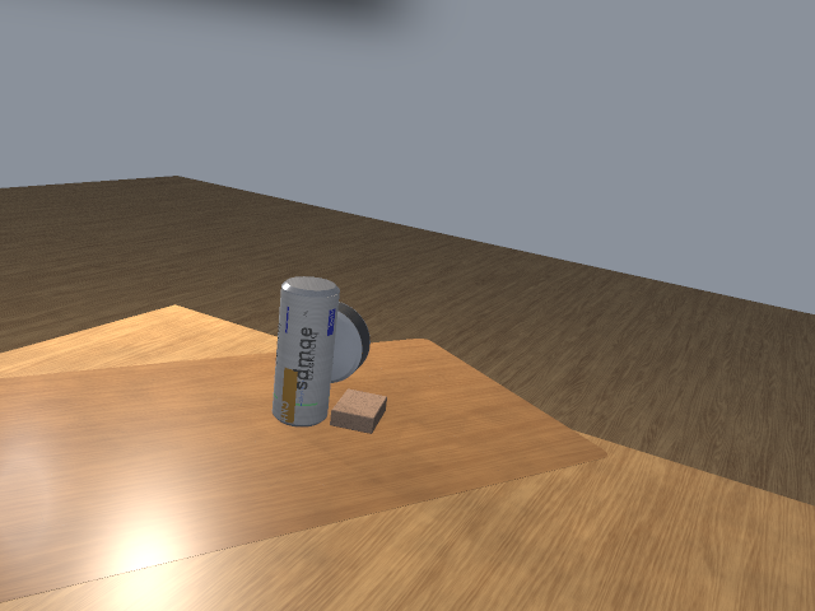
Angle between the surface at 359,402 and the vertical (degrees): 90
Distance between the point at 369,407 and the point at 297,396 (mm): 74
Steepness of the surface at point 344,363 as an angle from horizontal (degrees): 90
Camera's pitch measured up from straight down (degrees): 73
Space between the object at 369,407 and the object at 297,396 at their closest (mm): 6
